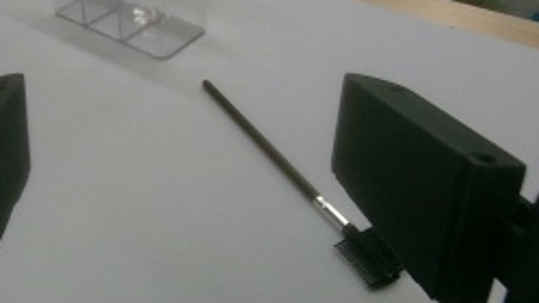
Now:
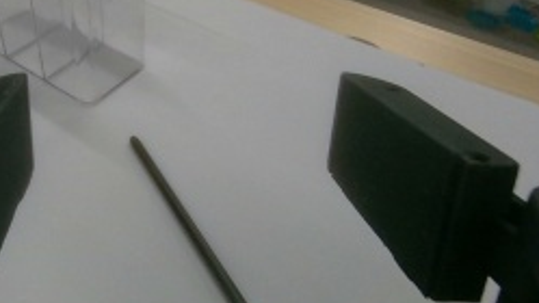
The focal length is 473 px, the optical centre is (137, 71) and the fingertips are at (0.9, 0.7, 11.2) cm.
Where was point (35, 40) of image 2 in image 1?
[110, 11]
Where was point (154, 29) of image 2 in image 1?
[212, 2]
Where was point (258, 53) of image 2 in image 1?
[306, 20]
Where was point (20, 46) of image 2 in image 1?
[97, 16]
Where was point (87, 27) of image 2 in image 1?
out of view
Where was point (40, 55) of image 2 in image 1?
[116, 21]
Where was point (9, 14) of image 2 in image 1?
out of view
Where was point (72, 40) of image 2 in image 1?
[143, 10]
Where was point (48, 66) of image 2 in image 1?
[124, 30]
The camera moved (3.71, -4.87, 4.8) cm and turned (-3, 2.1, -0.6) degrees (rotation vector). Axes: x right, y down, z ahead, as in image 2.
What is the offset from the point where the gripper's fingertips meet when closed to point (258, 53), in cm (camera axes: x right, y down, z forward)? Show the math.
Match in image 1: (306, 20)
Lens distortion: small
Corrected for the turn = (306, 20) rotated by (3, -2.1, 0.6) degrees = (288, -3)
Parallax in y = -3 - 53 = -56 px
Pixels from centre = -3 - 71 = -74 px
Depth = (focal length * move down - pixels from centre * move ahead) / parallax = (473 * (-4.87) - (-74) * 4.8) / (-56) = (-2303.51 - (-355.2)) / (-56) = -1948.31 / (-56) = 34.8 cm
Right of the camera = (x - centre x) * depth / focal length = (258 - 137) * 34.8 / 473 = 8.9 cm
Down from the camera = (y - centre y) * depth / focal length = (53 - 71) * 34.8 / 473 = -1.3 cm
From the fingertips = (right, down, depth) - fingertips = (8.9, -1.3, 34.8) - (0.9, 0.7, 11.2) = (8.0, -2.0, 23.6) cm
If I closed now, would that point be between the fingertips? no
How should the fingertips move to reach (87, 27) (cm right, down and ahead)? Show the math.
Match in image 1: out of view, so can't triangulate
Depth: about 26.8 cm
Right of the camera = (x - centre x) * depth / focal length = (87 - 137) * 26.8 / 473 = -2.8 cm
Down from the camera = (y - centre y) * depth / focal length = (27 - 71) * 26.8 / 473 = -2.5 cm
From the fingertips = (right, down, depth) - fingertips = (-2.8, -2.5, 26.8) - (0.9, 0.7, 11.2) = (-3.7, -3.2, 15.6) cm
If I closed now, would that point be between the fingertips? no
